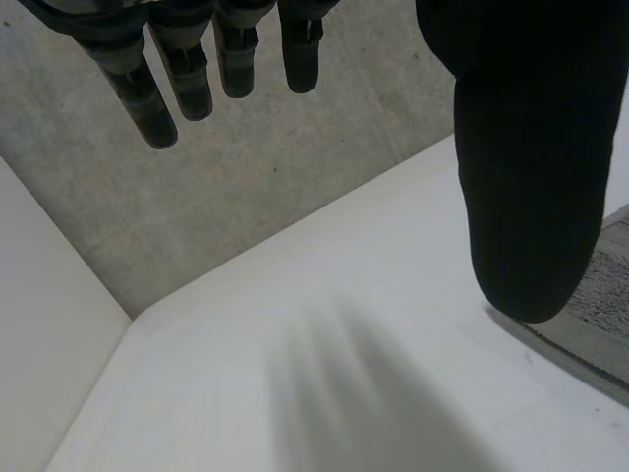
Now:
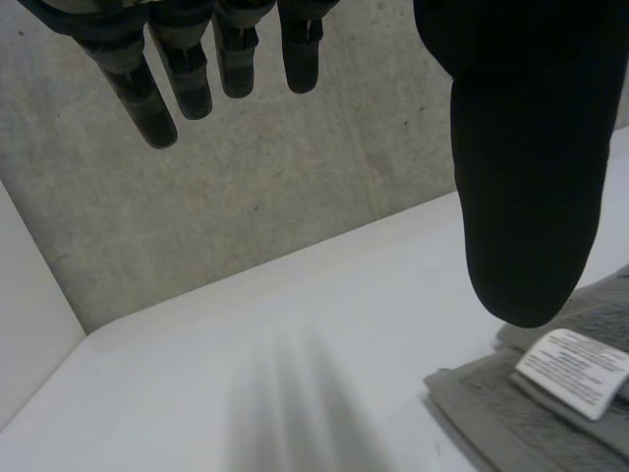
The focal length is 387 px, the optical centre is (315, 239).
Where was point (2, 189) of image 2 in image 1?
[23, 189]
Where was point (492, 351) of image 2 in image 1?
hidden
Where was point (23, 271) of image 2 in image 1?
[60, 266]
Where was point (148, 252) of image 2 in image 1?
[176, 230]
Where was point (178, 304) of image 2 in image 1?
[214, 276]
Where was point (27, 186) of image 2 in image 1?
[46, 183]
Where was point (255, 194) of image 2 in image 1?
[271, 155]
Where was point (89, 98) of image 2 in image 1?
[89, 82]
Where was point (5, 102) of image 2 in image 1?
[7, 100]
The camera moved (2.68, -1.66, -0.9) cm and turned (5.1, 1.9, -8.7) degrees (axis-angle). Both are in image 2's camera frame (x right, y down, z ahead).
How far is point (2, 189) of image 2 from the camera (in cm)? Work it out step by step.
Same point in image 1: (23, 189)
Lens distortion: small
Without the rotation = (23, 189) rotated by (-5.1, -1.9, 8.7) degrees = (15, 178)
Shift in x = 15 - 2 = 13 px
Pixels from centre = 15 - 315 = -300 px
Depth = (focal length · move right - pixels from centre · move ahead) / shift = (387 · 2.68 - (-300) · (-0.9)) / 13 = (1037.16 - 270) / 13 = 767.16 / 13 = 59.0 cm
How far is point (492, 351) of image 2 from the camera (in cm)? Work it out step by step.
Same point in image 1: hidden, so can't triangulate
Depth by eye ≈ 27.7 cm
